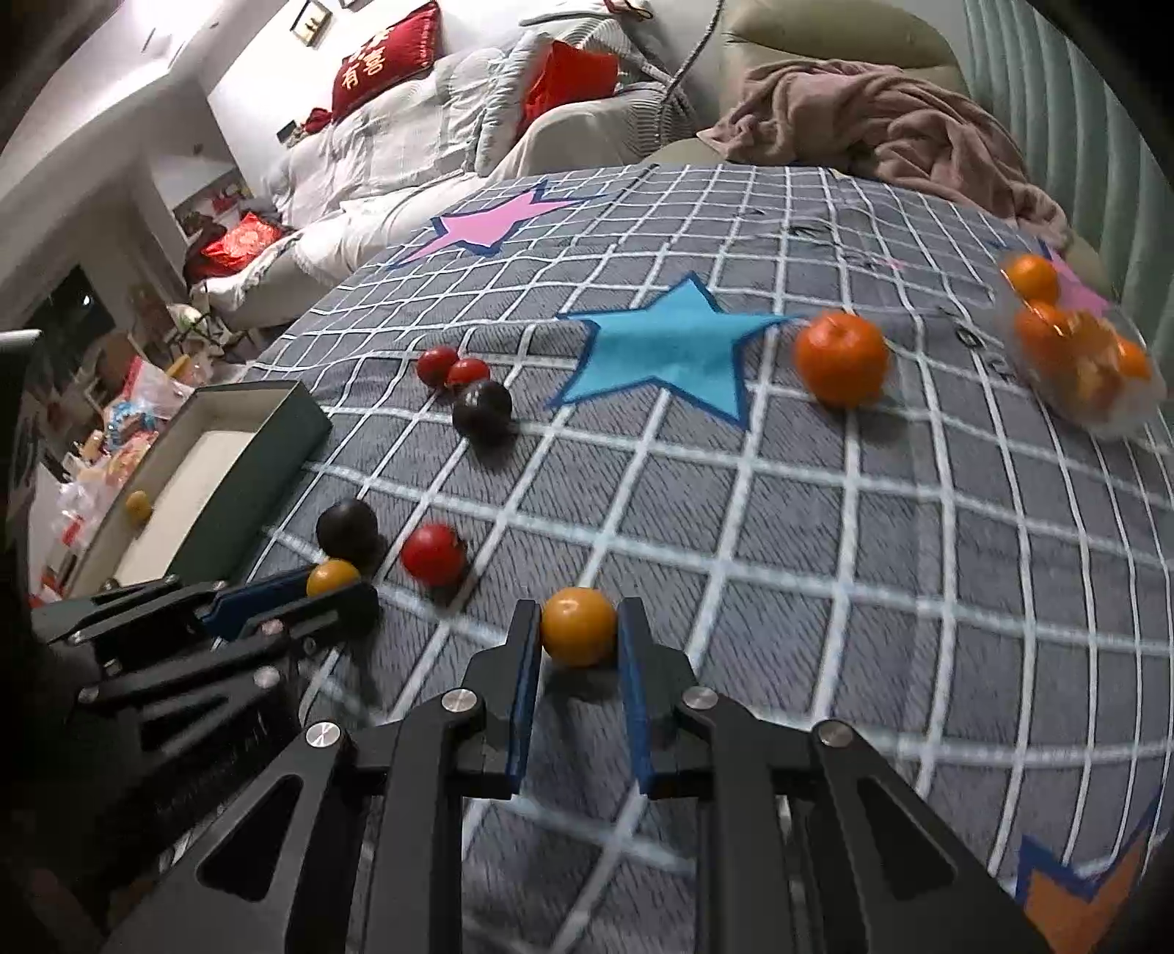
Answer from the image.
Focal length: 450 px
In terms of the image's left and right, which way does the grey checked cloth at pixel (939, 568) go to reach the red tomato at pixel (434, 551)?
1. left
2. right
1. left
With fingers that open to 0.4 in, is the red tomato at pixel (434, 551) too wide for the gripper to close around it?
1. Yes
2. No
1. Yes
